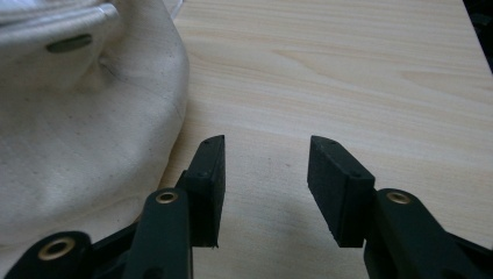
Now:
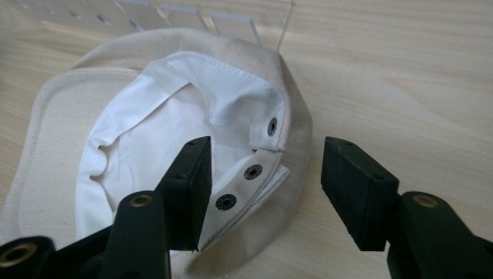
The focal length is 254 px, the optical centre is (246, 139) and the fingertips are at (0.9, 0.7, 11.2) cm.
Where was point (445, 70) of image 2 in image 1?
[324, 44]
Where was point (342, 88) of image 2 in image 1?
[231, 59]
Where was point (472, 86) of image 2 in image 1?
[349, 55]
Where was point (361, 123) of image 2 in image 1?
[252, 86]
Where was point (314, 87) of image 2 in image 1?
[202, 59]
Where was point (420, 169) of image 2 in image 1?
[319, 123]
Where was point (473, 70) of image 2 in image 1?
[347, 44]
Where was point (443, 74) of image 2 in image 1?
[323, 47]
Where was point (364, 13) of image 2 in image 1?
[249, 8]
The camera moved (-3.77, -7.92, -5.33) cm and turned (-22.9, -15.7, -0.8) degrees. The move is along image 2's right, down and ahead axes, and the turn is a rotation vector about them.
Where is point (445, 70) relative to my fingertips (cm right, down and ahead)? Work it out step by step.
In image 1: (324, 44)
Lens distortion: small
With the camera's turn undone = (324, 44) rotated by (22.9, 15.7, 0.8) degrees = (456, -133)
Shift in y = -133 - 70 = -203 px
Pixels from centre = -133 - 139 = -272 px
Depth = (focal length * move down - pixels from centre * move ahead) / shift = (254 * (-7.92) - (-272) * (-5.33)) / (-203) = (-2011.68 - 1449.76) / (-203) = -3461.44 / (-203) = 17.1 cm
Right of the camera ~ 13.6 cm
Down from the camera ~ -4.7 cm
From the fingertips = (right, down, depth) - fingertips = (13.6, -4.7, 17.1) - (0.9, 0.7, 11.2) = (12.7, -5.4, 5.9) cm
Between the fingers? no
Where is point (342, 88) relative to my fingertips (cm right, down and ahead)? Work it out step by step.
In image 1: (231, 59)
Lens distortion: small
With the camera's turn undone = (231, 59) rotated by (22.9, 15.7, 0.8) degrees = (310, -82)
Shift in y = -82 - 88 = -170 px
Pixels from centre = -82 - 139 = -221 px
Depth = (focal length * move down - pixels from centre * move ahead) / shift = (254 * (-7.92) - (-221) * (-5.33)) / (-170) = (-2011.68 - 1177.93) / (-170) = -3189.61 / (-170) = 18.8 cm
Right of the camera = (x - centre x) * depth / focal length = (342 - 246) * 18.8 / 254 = 7.1 cm
Down from the camera = (y - centre y) * depth / focal length = (88 - 139) * 18.8 / 254 = -3.8 cm
From the fingertips = (right, down, depth) - fingertips = (7.1, -3.8, 18.8) - (0.9, 0.7, 11.2) = (6.2, -4.5, 7.6) cm
Between the fingers? no
